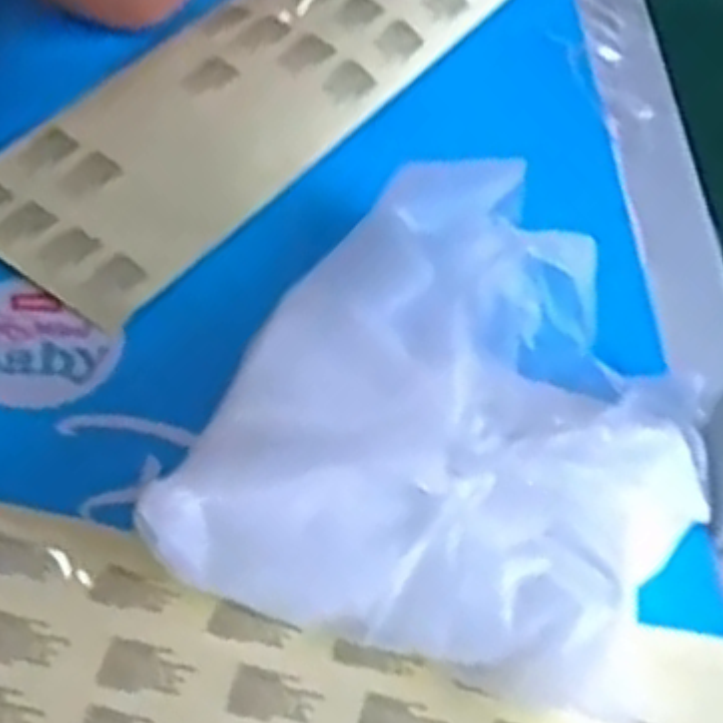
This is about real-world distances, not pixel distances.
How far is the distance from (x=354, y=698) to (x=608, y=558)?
8.5 cm

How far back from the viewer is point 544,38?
2.042 ft

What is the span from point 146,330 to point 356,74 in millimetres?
171

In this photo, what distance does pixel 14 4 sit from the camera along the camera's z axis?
0.579 meters

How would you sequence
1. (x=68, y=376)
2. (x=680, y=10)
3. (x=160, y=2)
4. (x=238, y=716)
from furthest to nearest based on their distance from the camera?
(x=680, y=10)
(x=160, y=2)
(x=68, y=376)
(x=238, y=716)

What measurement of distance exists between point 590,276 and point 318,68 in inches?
6.53

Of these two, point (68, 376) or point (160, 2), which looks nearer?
point (68, 376)

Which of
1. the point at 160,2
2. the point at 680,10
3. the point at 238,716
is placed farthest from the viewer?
the point at 680,10

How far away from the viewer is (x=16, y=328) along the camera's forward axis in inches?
18.79

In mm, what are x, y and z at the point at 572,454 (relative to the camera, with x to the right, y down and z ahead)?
(65, 29, 399)

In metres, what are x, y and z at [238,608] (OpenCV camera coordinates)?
(-0.037, 0.073, 0.379)

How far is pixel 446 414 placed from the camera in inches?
16.01

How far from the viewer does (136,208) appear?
0.515 m

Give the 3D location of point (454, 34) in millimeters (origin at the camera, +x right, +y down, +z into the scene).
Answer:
(42, -146, 617)

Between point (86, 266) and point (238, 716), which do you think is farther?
point (86, 266)

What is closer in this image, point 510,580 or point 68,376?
point 510,580

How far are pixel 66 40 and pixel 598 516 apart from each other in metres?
0.334

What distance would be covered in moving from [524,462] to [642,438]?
4.0cm

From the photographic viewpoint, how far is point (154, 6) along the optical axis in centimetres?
59.3

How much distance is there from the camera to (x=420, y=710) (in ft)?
1.189

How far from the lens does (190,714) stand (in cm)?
35.1

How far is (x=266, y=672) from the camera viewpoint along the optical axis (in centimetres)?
36.6

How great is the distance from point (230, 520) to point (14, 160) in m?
0.230
